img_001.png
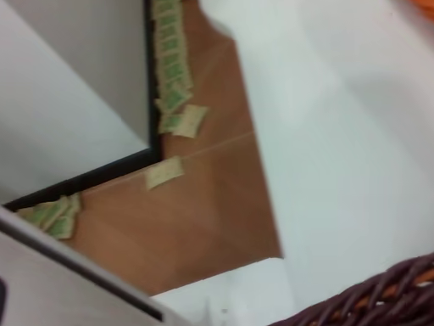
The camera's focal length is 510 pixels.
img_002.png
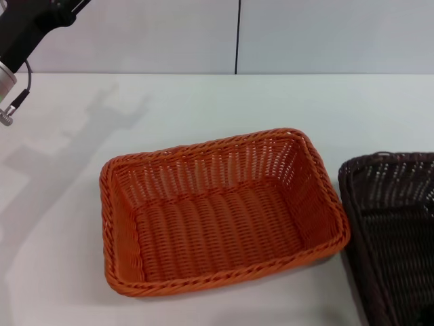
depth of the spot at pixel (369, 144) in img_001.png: 307 mm
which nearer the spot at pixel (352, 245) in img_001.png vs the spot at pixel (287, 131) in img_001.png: The spot at pixel (352, 245) in img_001.png
